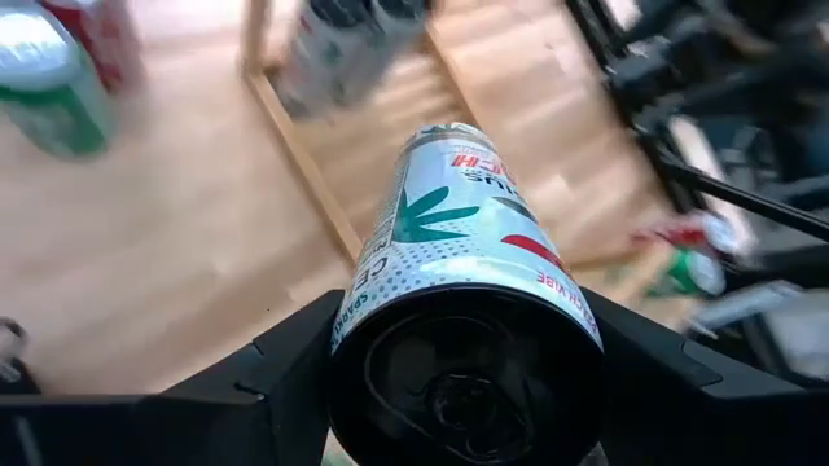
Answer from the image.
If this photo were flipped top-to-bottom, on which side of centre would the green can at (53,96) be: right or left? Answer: left
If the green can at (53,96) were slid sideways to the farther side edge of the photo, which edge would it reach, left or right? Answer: right
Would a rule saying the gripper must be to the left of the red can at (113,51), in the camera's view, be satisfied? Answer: no
